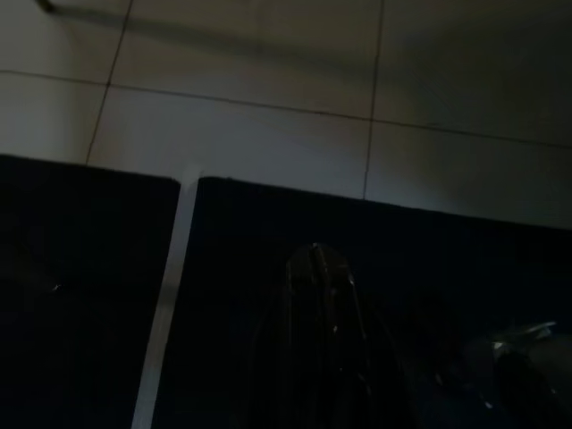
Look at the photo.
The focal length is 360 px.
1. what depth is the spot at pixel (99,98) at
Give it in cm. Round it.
It's 79 cm away.
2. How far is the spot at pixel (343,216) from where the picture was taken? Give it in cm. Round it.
73 cm.
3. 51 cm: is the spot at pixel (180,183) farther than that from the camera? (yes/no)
Yes.
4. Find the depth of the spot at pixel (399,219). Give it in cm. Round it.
It's 73 cm away.
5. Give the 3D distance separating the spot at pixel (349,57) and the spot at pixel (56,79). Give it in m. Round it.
0.66 m or so.
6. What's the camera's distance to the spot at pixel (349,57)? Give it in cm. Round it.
Somewhere near 82 cm.
